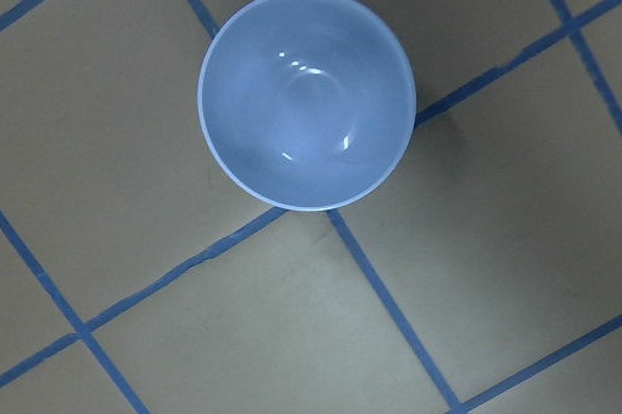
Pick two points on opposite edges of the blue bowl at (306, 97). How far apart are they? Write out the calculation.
Real span ~ 15.0 cm
Edges: (197, 99), (415, 99)
Span in the image = 415 - 197 = 218 px
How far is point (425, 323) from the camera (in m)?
0.490
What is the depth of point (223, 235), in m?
0.474
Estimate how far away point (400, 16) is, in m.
0.444
